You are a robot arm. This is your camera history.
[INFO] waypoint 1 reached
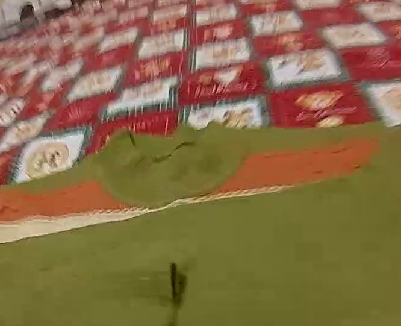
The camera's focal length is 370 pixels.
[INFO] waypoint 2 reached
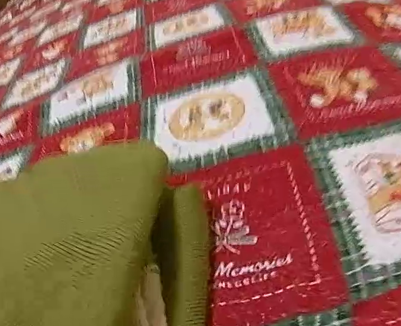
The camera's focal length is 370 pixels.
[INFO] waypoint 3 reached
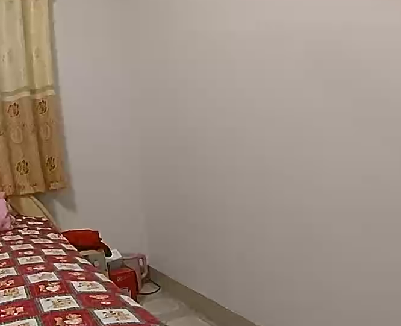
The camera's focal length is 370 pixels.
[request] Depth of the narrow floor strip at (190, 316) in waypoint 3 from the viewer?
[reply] I'd say 1862mm.
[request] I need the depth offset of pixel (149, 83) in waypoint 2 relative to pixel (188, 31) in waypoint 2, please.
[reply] Something like -67mm.
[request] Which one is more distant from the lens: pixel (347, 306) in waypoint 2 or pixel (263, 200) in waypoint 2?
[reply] That would be pixel (263, 200) in waypoint 2.
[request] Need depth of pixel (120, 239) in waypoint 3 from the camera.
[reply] Around 2266mm.
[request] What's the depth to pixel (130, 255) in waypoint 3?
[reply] Pixel (130, 255) in waypoint 3 sits about 2242mm away.
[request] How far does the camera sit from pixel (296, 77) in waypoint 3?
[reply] 1252mm, roughly.
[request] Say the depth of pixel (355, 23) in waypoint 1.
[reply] Roughly 504mm.
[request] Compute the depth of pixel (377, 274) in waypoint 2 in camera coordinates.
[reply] 131mm.
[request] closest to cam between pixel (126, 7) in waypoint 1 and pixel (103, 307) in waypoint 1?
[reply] Pixel (103, 307) in waypoint 1.
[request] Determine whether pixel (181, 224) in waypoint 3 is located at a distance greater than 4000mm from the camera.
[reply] No
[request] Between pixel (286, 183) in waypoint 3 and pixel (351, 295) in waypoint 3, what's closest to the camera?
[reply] Closer: pixel (351, 295) in waypoint 3
